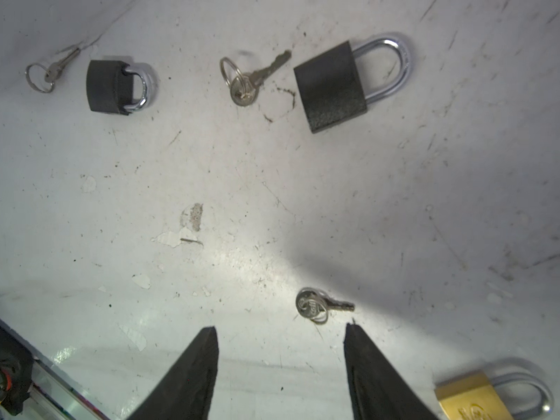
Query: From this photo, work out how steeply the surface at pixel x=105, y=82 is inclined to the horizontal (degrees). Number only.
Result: 4
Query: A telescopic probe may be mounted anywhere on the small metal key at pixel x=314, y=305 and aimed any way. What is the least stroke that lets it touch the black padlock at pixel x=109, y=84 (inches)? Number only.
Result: 6.0
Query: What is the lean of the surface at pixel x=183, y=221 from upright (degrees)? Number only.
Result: 90
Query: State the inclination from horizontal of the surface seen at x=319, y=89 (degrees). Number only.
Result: 4
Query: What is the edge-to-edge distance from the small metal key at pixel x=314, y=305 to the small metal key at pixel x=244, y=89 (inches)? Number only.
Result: 4.1
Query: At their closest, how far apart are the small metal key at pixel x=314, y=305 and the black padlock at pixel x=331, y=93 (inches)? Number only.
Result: 3.2
